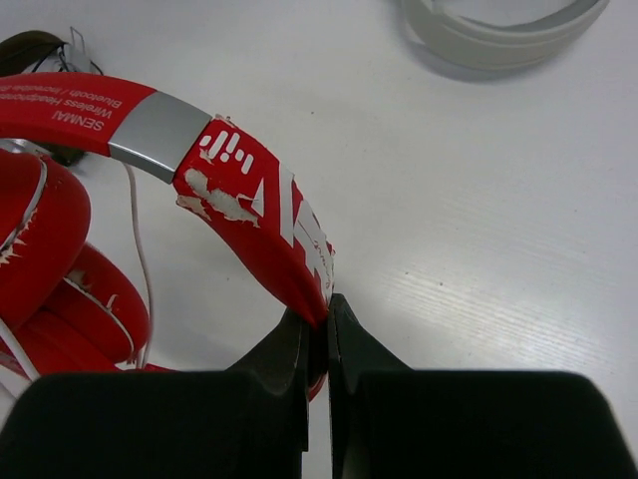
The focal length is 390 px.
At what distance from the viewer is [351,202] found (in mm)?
369

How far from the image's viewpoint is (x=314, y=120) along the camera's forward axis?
392 millimetres

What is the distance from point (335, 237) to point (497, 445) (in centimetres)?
33.7

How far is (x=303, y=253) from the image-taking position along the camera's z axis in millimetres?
103

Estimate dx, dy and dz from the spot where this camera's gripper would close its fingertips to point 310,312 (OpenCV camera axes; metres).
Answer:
(-0.002, -0.002, -0.038)

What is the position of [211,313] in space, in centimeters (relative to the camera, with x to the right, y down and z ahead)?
(-11.0, 6.7, 37.7)

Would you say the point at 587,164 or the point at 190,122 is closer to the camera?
the point at 190,122

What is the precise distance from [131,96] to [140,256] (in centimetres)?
34.7

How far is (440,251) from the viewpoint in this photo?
34.6 cm

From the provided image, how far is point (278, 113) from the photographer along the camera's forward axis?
40.1 centimetres

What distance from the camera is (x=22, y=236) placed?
0.124 metres

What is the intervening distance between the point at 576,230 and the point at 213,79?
38.5 centimetres

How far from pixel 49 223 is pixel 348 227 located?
0.261m

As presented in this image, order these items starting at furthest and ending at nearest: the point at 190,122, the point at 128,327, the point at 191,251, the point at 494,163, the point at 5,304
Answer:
the point at 191,251, the point at 494,163, the point at 128,327, the point at 5,304, the point at 190,122

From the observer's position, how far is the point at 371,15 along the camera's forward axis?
0.400 meters

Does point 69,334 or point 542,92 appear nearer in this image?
point 69,334

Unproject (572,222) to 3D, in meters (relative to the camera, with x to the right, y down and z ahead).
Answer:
(0.208, -0.019, 0.329)

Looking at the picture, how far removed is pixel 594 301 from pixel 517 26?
0.763 ft

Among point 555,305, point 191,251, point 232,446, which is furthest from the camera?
point 191,251

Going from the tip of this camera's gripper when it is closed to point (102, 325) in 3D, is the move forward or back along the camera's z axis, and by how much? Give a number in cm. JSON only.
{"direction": "forward", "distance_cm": 3.2}

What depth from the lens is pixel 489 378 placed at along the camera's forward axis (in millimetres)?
34

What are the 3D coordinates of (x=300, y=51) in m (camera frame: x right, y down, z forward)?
(-0.027, -0.202, 0.409)

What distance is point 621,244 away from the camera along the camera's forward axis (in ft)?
1.045

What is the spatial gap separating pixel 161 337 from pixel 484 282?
30.6 cm

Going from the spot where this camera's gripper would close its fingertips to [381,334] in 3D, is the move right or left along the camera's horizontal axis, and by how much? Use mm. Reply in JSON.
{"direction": "right", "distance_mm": 51}

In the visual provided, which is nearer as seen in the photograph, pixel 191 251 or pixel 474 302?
pixel 474 302

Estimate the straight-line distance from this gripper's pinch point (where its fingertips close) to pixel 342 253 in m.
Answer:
0.215
